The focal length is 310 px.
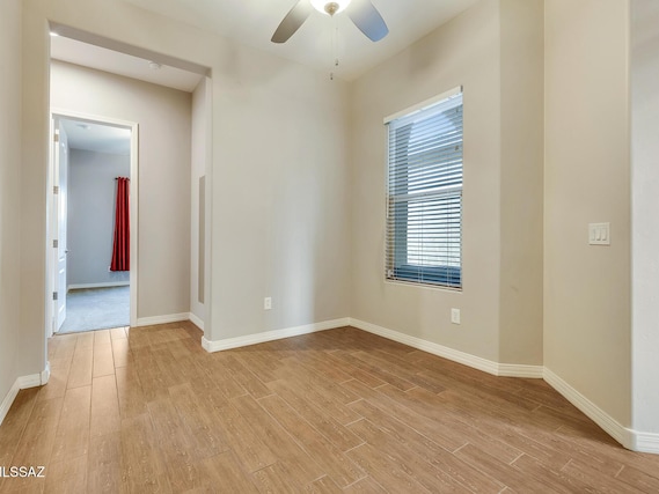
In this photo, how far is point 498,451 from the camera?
1.54 meters

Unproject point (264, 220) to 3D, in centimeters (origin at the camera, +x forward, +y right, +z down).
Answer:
(307, -65, -27)

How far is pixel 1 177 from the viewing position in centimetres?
168

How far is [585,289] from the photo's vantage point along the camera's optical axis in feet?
6.41

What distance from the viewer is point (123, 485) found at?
1239mm

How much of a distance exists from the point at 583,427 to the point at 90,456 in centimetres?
253

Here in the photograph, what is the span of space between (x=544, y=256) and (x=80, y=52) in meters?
4.60

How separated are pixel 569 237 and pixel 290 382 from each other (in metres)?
2.13

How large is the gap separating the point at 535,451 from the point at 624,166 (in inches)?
59.3

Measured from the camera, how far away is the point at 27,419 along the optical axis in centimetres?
167

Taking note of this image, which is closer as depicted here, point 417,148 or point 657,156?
point 657,156

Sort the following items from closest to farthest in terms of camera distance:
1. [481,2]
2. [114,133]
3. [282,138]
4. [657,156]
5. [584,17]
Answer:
[657,156] → [584,17] → [481,2] → [282,138] → [114,133]

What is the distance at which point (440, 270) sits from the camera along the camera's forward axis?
2.85 m

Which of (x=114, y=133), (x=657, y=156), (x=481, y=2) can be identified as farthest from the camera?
(x=114, y=133)

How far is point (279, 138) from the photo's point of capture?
315cm

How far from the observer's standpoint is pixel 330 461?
56.6 inches

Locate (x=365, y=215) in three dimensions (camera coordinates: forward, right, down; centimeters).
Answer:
(356, 40, -36)

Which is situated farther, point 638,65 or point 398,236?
point 398,236

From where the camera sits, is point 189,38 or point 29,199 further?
point 189,38

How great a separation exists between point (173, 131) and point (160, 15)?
1.53m

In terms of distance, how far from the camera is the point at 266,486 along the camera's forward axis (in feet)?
4.18

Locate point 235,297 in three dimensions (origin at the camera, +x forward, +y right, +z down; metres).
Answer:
(2.90, -0.90, 0.48)

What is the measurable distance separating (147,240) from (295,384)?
2680mm
